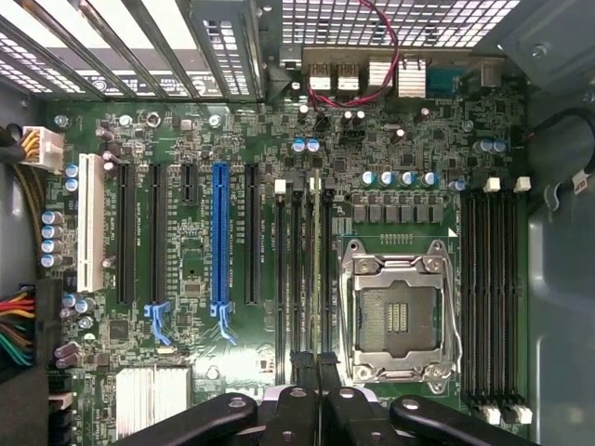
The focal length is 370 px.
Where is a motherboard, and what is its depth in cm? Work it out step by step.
Position in the image: (238, 237)
Edges: (46, 269), (525, 256)
Size in pixels = √((525 - 46)² + (269 - 256)²) = 479 px
Physical size ≈ 31.7 cm
Distance from the camera = focal length × physical size / size in pixels = 370 × 31.7 / 479 = 24.5 cm
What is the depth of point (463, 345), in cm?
24.1
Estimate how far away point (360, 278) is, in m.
0.237
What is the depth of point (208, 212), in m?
0.240
